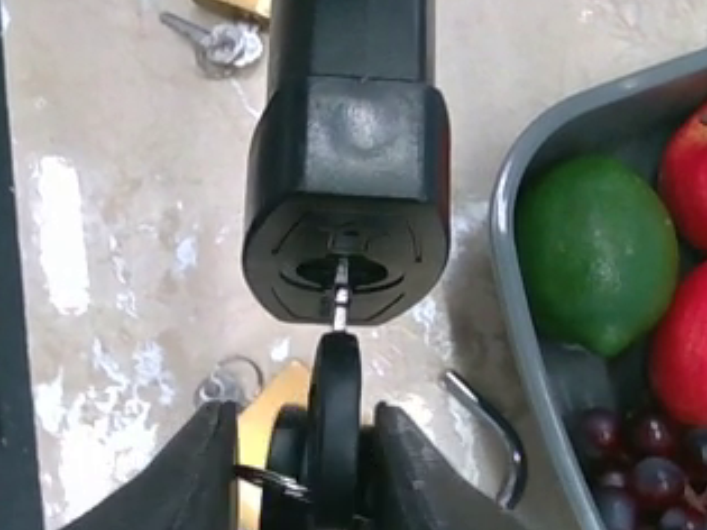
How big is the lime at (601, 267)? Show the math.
Real size ≈ 7.9 cm
Opposite edges: (576, 157), (621, 349)
Apparent size = sqrt((621 - 576)^2 + (349 - 157)^2) = 197 px
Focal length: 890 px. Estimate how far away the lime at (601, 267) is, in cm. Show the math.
Distance from the camera = focal length * real size / apparent size = 890 * 7.9 / 197 = 35.7 cm
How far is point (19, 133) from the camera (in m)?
0.400
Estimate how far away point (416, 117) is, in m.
0.109
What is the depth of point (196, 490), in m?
0.102
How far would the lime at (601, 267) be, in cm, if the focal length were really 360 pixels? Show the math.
Distance from the camera = focal length * real size / apparent size = 360 * 7.9 / 197 = 14.4 cm
